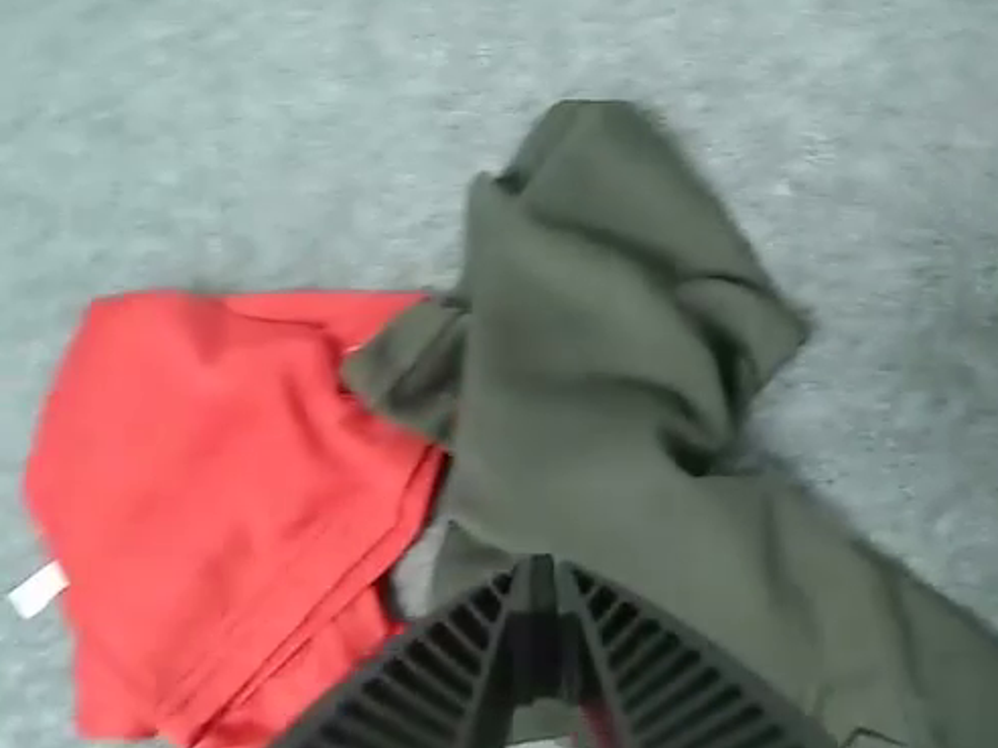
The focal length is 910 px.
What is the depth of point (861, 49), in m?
0.343
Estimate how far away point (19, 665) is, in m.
0.364
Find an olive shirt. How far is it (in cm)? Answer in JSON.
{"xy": [633, 404], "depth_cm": 27.9}
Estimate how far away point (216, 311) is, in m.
0.358
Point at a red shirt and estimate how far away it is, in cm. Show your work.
Position in the image: (205, 463)
Edge pixels: (39, 533), (416, 536)
Span in the image = sqrt((416 - 39)**2 + (536 - 533)**2) = 377 px
Real span ~ 13.9 cm
Distance from the camera = focal length * real span / span in the image = 910 * 13.9 / 377 = 33.6 cm
